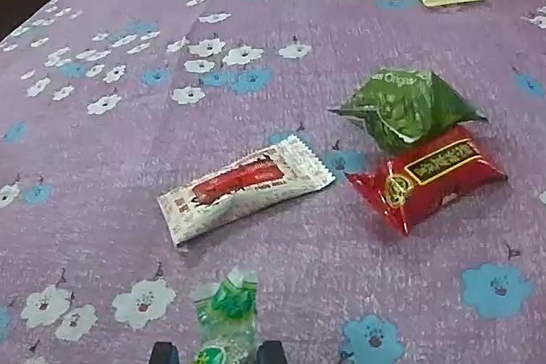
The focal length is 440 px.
If the camera were focused on the green-wrapped candy seen at (220,362), would switching to the white-and-red packet seen at (240,194) mean focusing nearer?
no
If I tell a helper to swap the red packet seen at (430,176) with the white-and-red packet seen at (240,194), in which direction would they carry the white-and-red packet seen at (240,194) across the image, left or right?
right
Which direction, right or left from the camera's perspective, does the red packet seen at (430,176) travel if someone pushes it directly toward the green-wrapped candy seen at (220,362)?
left
